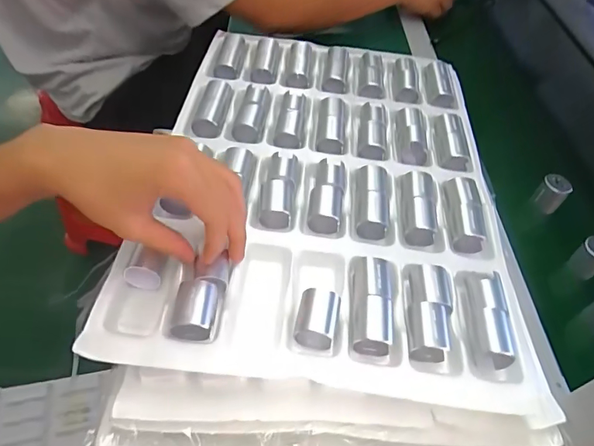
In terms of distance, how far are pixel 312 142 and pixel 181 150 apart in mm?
188

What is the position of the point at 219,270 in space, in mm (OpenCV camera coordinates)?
(-60, 37, 336)

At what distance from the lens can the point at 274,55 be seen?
1.782ft

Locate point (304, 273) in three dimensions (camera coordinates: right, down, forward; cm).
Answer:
(0.7, 4.3, 37.6)

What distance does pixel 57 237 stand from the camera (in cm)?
117.7

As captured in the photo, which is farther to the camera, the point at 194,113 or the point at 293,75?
the point at 293,75

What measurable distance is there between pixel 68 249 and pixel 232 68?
90.2cm

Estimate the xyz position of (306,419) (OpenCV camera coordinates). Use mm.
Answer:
(7, 134, 298)

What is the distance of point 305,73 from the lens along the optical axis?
51.5 centimetres

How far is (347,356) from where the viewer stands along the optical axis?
1.009ft

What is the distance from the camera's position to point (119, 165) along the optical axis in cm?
27.1

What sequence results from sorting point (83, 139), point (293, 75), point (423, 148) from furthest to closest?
point (293, 75), point (423, 148), point (83, 139)

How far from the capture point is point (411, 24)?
0.729 meters

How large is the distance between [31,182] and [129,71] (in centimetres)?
55.0

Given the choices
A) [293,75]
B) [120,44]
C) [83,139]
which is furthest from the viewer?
[120,44]

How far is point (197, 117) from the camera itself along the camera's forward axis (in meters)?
0.442

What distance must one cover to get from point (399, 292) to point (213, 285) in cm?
14.7

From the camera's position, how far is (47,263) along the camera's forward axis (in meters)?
1.188

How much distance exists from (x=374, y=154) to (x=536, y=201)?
0.695ft

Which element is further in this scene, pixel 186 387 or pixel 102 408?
pixel 102 408

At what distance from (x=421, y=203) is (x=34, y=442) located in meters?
0.949

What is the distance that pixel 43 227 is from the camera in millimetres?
1166

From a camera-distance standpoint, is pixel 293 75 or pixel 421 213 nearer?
pixel 421 213
